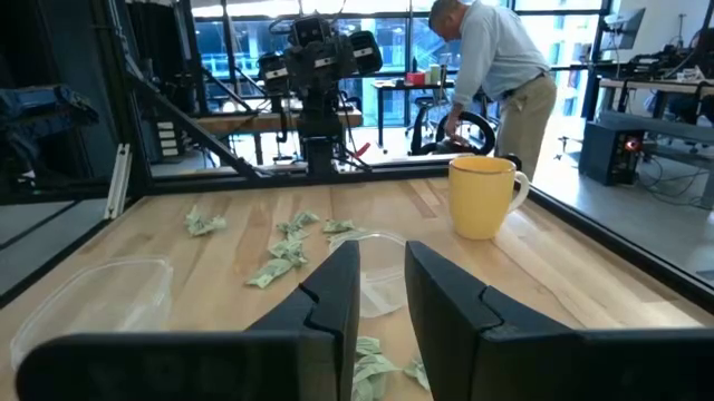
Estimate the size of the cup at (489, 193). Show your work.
Real size ≈ 11.7 cm
Edges: (489, 157), (489, 238)
Size in the image = 238 - 157 = 81 px
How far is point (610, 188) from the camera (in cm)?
304.4
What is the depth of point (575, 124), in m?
4.303
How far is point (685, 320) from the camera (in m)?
0.340
